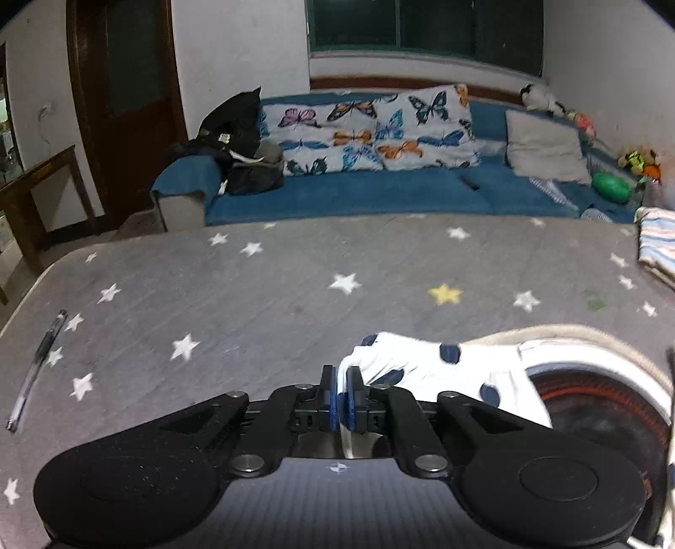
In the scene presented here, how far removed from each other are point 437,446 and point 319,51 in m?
2.55

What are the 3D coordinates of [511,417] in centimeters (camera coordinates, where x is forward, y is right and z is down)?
(7.5, 4.9, 3.4)

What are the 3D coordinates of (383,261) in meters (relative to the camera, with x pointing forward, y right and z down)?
(0.283, 0.039, -0.032)

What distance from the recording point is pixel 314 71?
1.82m

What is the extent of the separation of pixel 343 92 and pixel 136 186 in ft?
5.25

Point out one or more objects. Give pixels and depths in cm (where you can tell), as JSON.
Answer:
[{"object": "black bag", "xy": [241, 143], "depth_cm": 122.8}, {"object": "pen", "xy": [36, 370]}, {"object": "round basket", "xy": [591, 342], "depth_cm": 19.6}]

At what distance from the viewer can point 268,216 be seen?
1.09 metres

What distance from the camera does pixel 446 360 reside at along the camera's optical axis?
182 millimetres

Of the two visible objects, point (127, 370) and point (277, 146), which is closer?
point (127, 370)

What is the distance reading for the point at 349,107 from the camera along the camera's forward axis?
1417 mm

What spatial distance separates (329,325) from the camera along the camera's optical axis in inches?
8.89

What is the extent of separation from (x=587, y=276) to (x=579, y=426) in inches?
7.36

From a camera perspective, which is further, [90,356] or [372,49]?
[372,49]

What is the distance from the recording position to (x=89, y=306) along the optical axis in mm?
250

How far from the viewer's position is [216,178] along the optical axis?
1.15 m

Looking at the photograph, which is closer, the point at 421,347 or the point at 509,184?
the point at 421,347

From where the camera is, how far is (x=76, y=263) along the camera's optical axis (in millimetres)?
319

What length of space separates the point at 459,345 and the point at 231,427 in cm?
16.7
